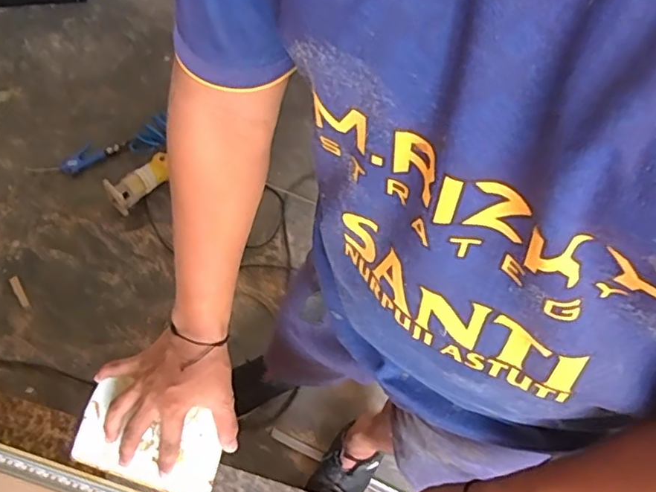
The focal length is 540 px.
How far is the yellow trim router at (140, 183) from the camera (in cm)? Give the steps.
Opposite edges: (110, 200), (168, 169)
Actual span ≈ 17.6 cm
Apparent span = √((168 - 110)² + (200 - 169)²) = 66 px
Distance from the camera = focal length · actual span / apparent span = 540 · 17.6 / 66 = 144.0 cm
